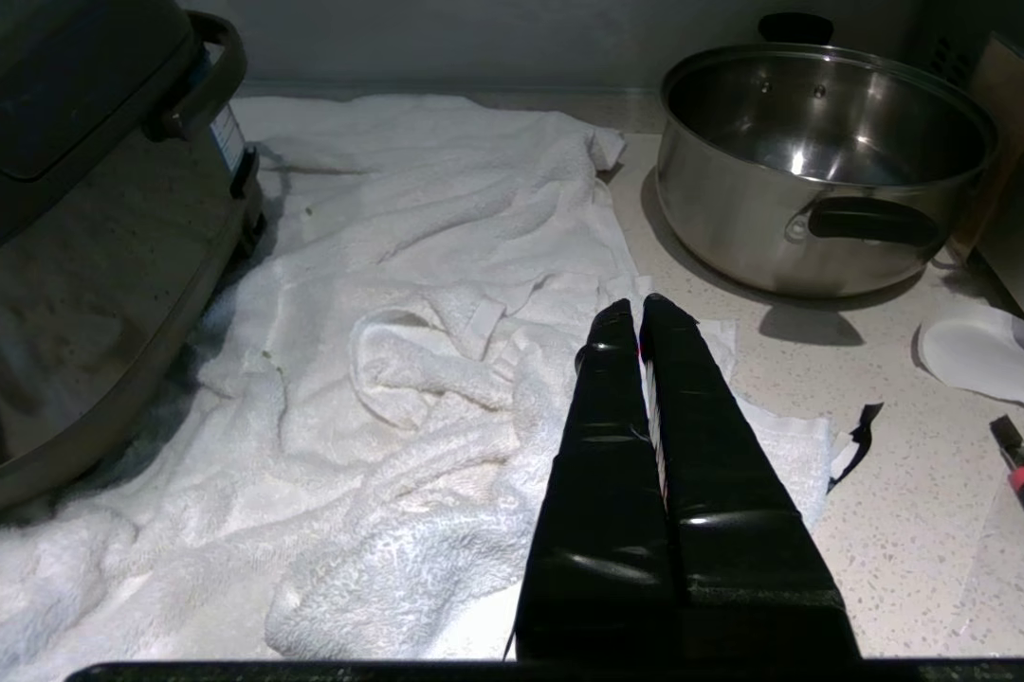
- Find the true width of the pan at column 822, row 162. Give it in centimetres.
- It's about 20.5 cm across.
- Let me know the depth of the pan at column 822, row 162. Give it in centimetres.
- The camera is 53.0 cm from the pan at column 822, row 162.
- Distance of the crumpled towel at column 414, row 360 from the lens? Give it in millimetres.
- Close to 376 mm.
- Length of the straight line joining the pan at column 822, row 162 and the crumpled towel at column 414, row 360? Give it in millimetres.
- Best guess: 382 mm.
